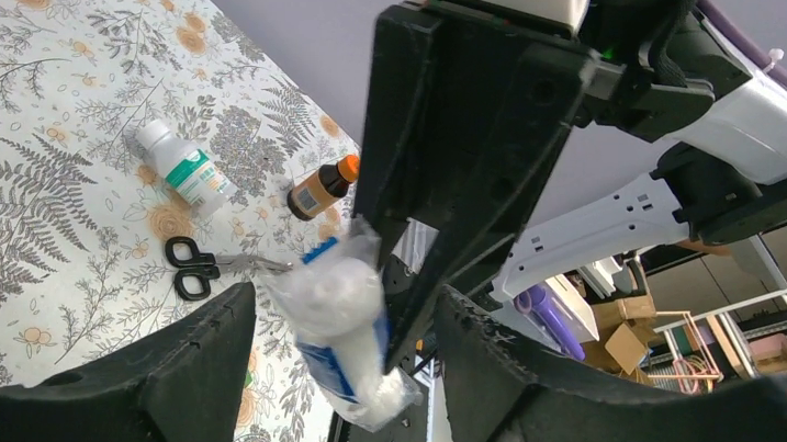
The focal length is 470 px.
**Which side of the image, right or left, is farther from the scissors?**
right

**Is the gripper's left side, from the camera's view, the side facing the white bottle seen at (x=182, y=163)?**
yes

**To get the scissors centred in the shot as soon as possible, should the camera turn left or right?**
left

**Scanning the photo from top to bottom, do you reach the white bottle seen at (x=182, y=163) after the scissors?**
no

